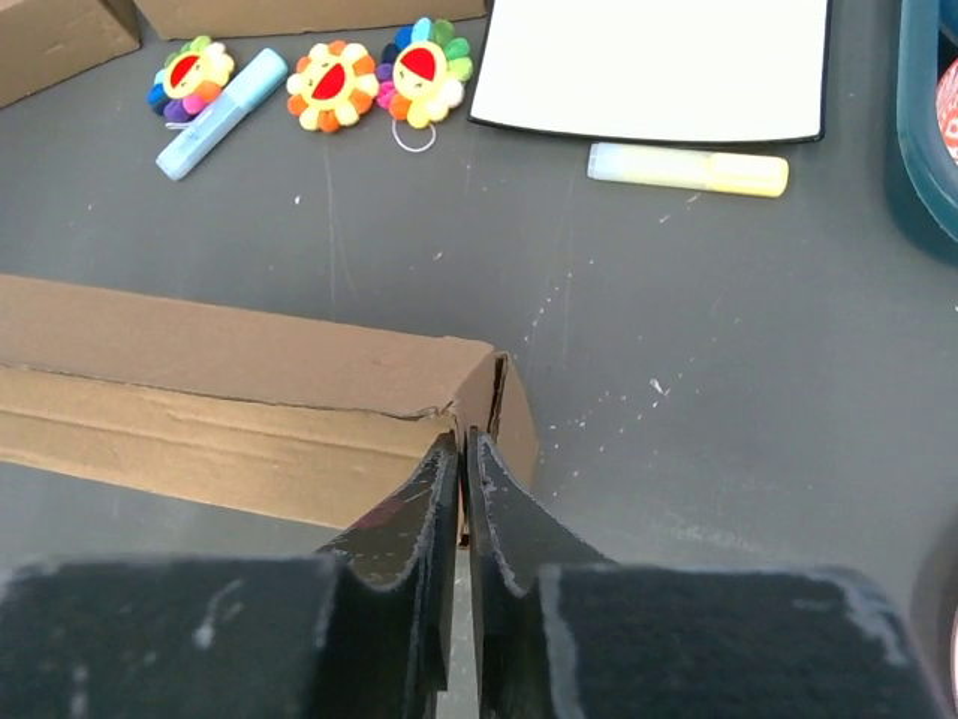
[request] In standard pixel coordinates, does the yellow marker at <759, 176> have a smaller x-coordinate than the orange-and-yellow flower toy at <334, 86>? Answer in JSON.
[reply] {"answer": "no"}
[request] Looking from the camera, where would a wedge on the orange-and-yellow flower toy stop it from drifting sideways into the yellow marker at <759, 176>, left or right? Answer in JSON.
[reply] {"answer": "right"}
